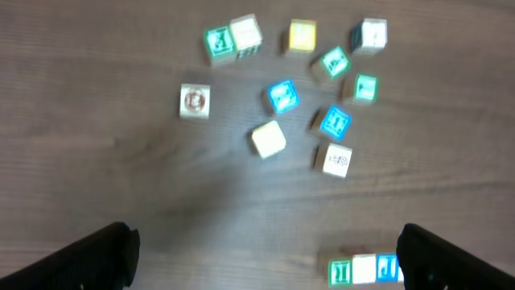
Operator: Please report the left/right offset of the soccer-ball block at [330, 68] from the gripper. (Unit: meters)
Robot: 0.084 to the right
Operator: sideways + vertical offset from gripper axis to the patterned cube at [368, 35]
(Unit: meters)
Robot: 0.134 to the right, 0.054 up
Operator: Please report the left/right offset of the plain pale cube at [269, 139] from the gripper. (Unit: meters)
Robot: 0.012 to the right
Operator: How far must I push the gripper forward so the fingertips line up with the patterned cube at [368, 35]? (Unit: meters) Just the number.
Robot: 0.271
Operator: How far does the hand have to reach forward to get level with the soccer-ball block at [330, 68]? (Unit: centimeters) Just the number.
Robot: 24.3
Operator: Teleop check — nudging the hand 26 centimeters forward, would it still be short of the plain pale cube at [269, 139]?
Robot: no
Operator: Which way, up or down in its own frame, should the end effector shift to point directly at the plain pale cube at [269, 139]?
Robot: down
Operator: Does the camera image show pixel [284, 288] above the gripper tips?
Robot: no
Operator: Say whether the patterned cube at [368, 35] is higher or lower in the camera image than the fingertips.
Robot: higher
